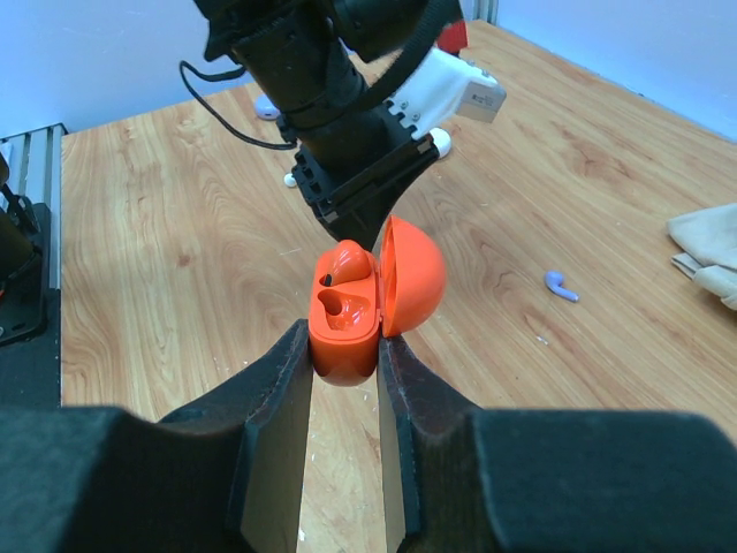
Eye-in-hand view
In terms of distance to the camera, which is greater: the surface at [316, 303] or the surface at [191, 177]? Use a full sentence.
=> Checking the surface at [316, 303] against the surface at [191, 177], the farther from the camera turns out to be the surface at [191, 177].
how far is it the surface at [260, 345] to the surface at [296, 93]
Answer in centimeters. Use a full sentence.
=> The straight-line distance between the surface at [260, 345] and the surface at [296, 93] is 19.7 cm.
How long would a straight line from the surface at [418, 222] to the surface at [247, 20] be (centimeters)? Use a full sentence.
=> Going straight from the surface at [418, 222] to the surface at [247, 20] covers 25.4 cm.
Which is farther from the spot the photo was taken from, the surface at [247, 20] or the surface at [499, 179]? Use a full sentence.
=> Between the surface at [247, 20] and the surface at [499, 179], the greater distance from the camera belongs to the surface at [499, 179].
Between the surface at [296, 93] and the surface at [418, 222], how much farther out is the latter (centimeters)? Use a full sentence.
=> In this image, the surface at [418, 222] is behind the surface at [296, 93] by roughly 18.5 cm.
